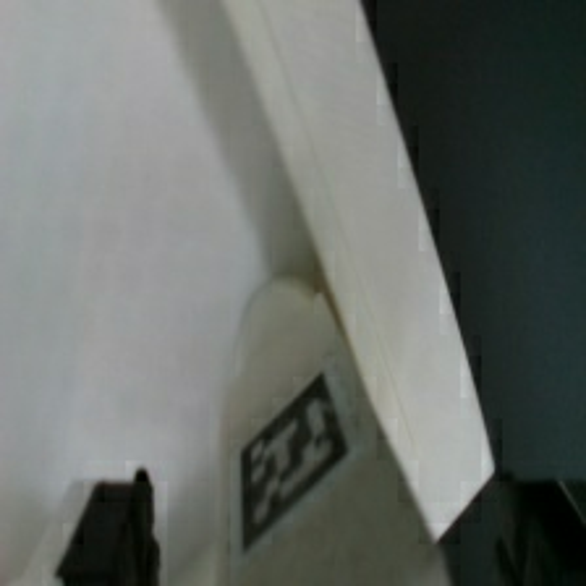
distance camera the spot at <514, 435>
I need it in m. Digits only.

0.160

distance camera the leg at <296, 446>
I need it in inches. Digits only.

3.0

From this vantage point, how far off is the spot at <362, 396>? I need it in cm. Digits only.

7.4

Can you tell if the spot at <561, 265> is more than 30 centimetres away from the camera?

No.

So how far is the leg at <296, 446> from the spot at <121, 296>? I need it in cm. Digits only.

7.8

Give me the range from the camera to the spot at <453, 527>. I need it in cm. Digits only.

16.2

